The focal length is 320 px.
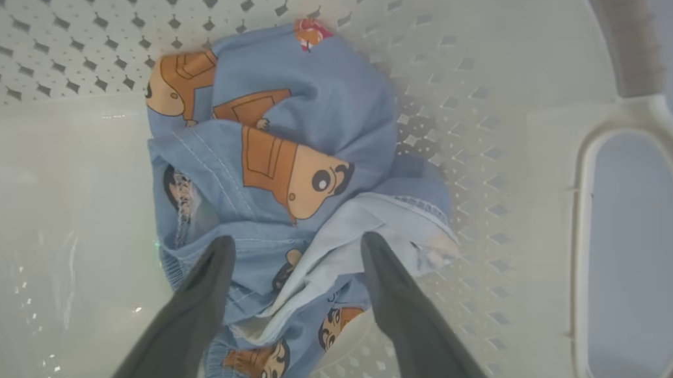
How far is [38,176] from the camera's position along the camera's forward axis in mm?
125

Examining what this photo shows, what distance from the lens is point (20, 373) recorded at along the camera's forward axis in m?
0.126

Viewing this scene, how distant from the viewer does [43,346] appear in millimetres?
131

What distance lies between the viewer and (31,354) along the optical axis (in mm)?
128

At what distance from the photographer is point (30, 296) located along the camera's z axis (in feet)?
0.419

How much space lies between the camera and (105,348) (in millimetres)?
146

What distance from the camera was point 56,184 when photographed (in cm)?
13.0

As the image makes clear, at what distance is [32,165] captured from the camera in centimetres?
12.3

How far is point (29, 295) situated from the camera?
12.8cm
